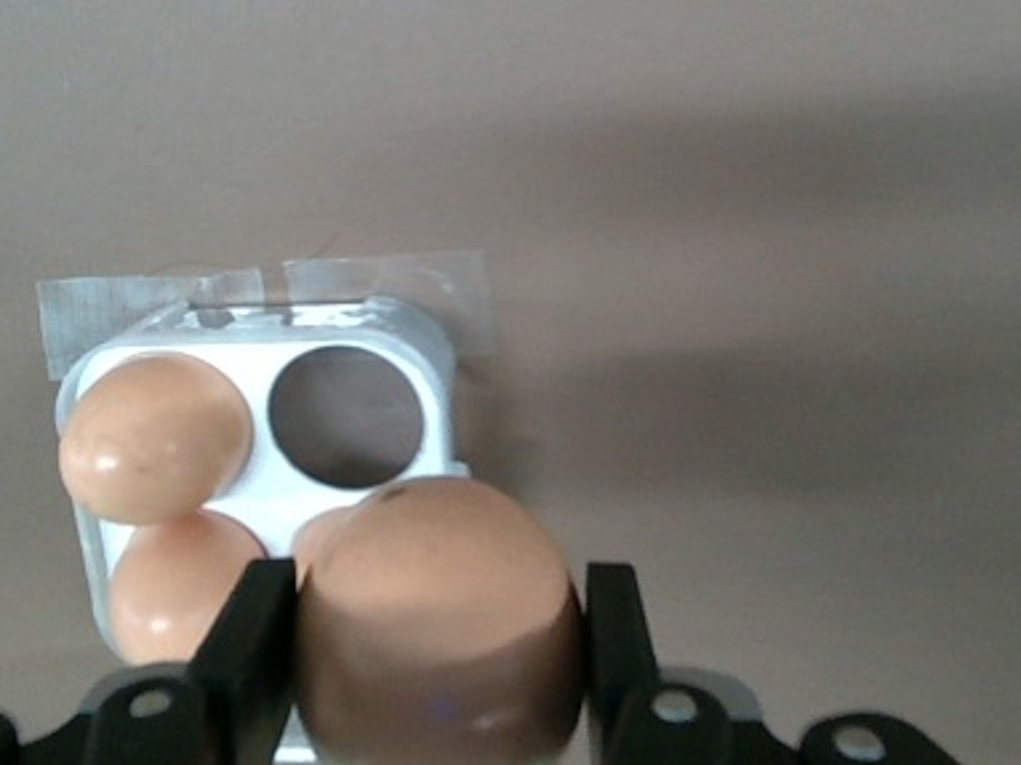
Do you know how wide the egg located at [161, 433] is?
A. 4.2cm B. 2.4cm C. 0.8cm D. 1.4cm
A. 4.2cm
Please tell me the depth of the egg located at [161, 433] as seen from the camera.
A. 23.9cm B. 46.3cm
A. 23.9cm
